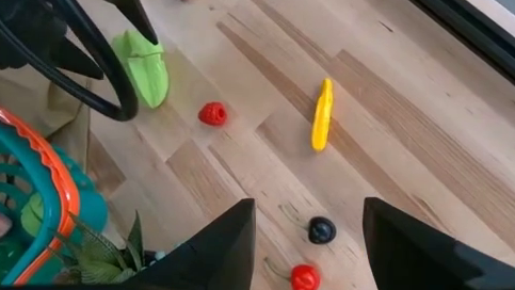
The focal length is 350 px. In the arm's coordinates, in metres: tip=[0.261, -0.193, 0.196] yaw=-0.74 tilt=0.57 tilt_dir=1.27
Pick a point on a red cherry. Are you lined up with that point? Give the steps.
Red cherry: pixel (306, 279)
Going straight down, the gripper lands at: (353, 208)
Error right in the picture ≈ -0.040 m
Error up in the picture ≈ -0.060 m
Picture right, in the arm's axes = (cos(yaw), sin(yaw)) = (cos(-0.74), sin(-0.74)) = (0.738, -0.674)
Picture up, in the arm's axes = (-sin(yaw), cos(yaw)) = (0.674, 0.738)
Move = error right * picture right + error up * picture up = -0.040 * (0.738, -0.674) + (-0.060) * (0.674, 0.738) = (-0.070, -0.017) m
Goal = tip + move = (0.261, -0.193) + (-0.070, -0.017) = (0.191, -0.210) m
Distance to move = sqrt((-0.070)^2 + (-0.017)^2) = 0.072 m
Lined up (within 0.02 m)? 0.072 >= 0.02, so no
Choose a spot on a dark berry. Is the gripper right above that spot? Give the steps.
Dark berry: pixel (322, 227)
Going straight down, the gripper lands at: (353, 208)
Error right in the picture ≈ -0.025 m
Error up in the picture ≈ -0.016 m
Picture right, in the arm's axes = (cos(yaw), sin(yaw)) = (cos(-0.74), sin(-0.74)) = (0.738, -0.674)
Picture up, in the arm's axes = (-sin(yaw), cos(yaw)) = (0.674, 0.738)
Move = error right * picture right + error up * picture up = -0.025 * (0.738, -0.674) + (-0.016) * (0.674, 0.738) = (-0.029, 0.005) m
Goal = tip + move = (0.261, -0.193) + (-0.029, 0.005) = (0.232, -0.188) m
Distance to move = sqrt((-0.029)^2 + 0.005^2) = 0.029 m
Lined up (within 0.02 m)? 0.029 >= 0.02, so no
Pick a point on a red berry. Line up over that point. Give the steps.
Red berry: pixel (213, 111)
Going straight down, the gripper lands at: (353, 208)
Error right in the picture ≈ -0.125 m
Error up in the picture ≈ 0.091 m
Picture right, in the arm's axes = (cos(yaw), sin(yaw)) = (cos(-0.74), sin(-0.74)) = (0.738, -0.674)
Picture up, in the arm's axes = (-sin(yaw), cos(yaw)) = (0.674, 0.738)
Move = error right * picture right + error up * picture up = -0.125 * (0.738, -0.674) + 0.091 * (0.674, 0.738) = (-0.031, 0.151) m
Goal = tip + move = (0.261, -0.193) + (-0.031, 0.151) = (0.230, -0.042) m
Distance to move = sqrt((-0.031)^2 + 0.151^2) = 0.154 m
Lined up before the move (within 0.02 m)? 0.154 >= 0.02, so no
